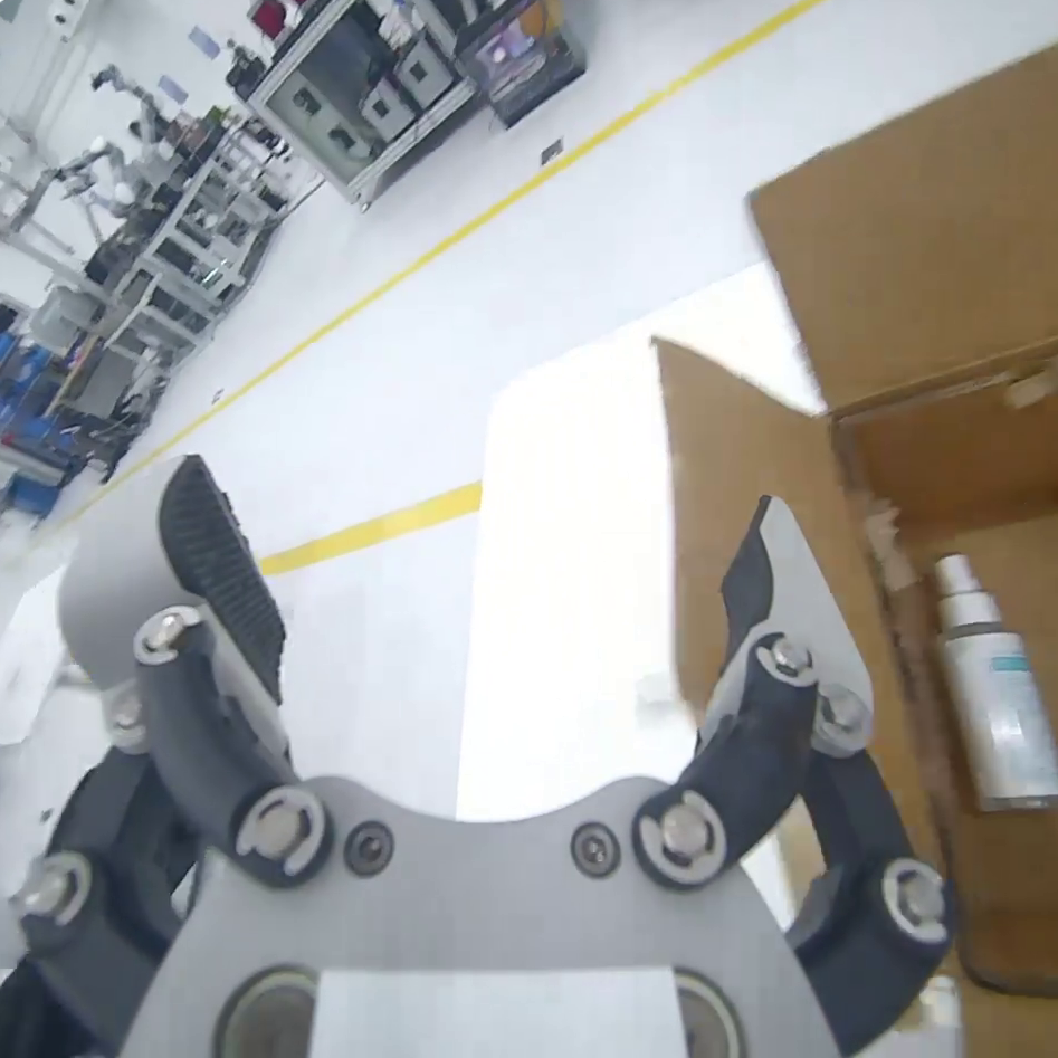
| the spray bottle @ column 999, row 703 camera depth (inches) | 10 |
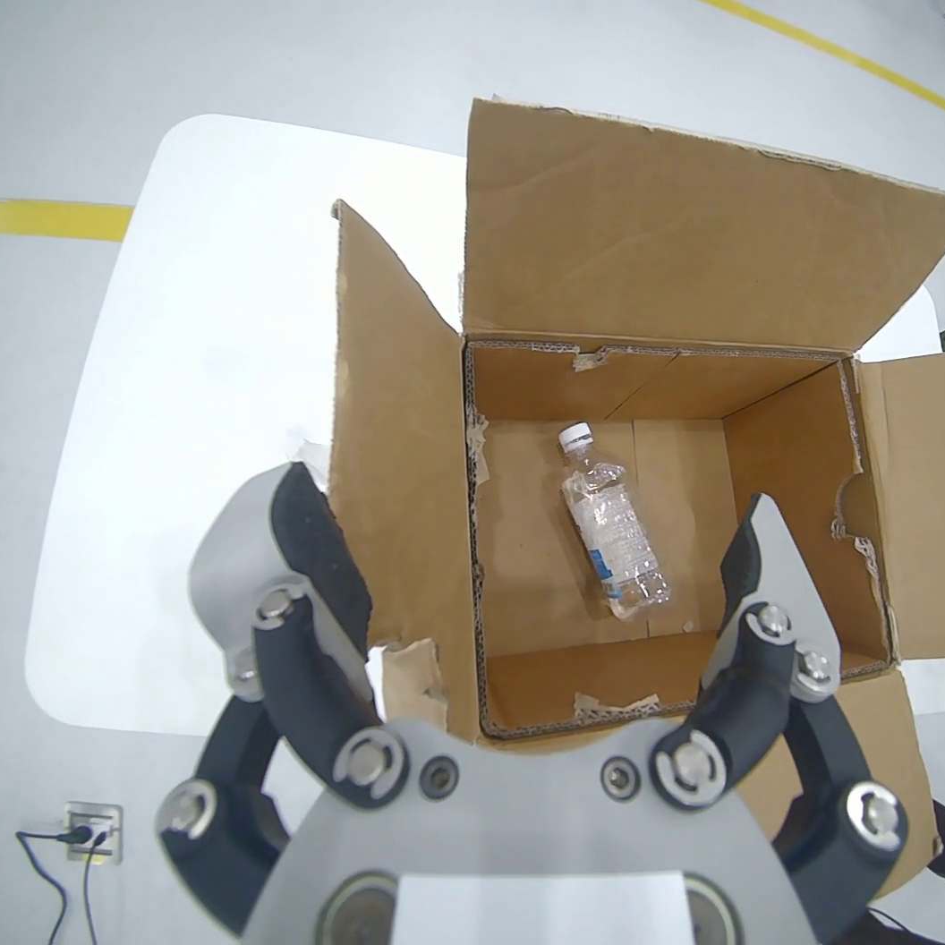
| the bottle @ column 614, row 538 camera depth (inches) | 15 |
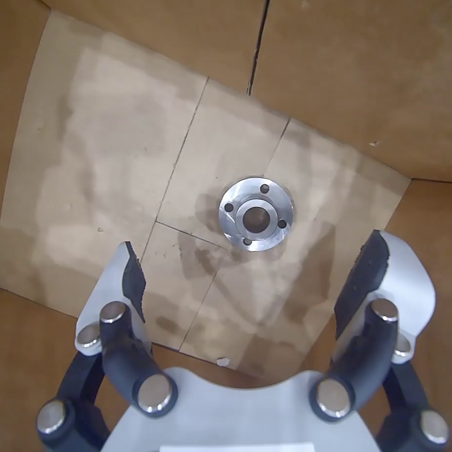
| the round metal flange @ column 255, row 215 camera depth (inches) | 7 |
